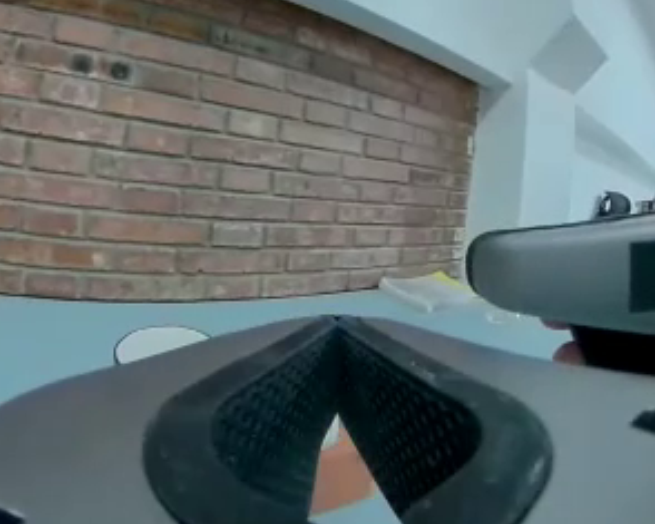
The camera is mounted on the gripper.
The spot at [304, 195] is at a depth of 29.1 in.
From the viewpoint of this photo, the brick wall seen at [12, 150] is 16.8 in away.
Comparing the spot at [437, 74] with the spot at [520, 241], the nearer to the camera is the spot at [520, 241].
The distance from the camera to the spot at [36, 163] is 17.9 in.
Depth-wise, the spot at [600, 146] exceeds the spot at [243, 134] by 40.0 in.
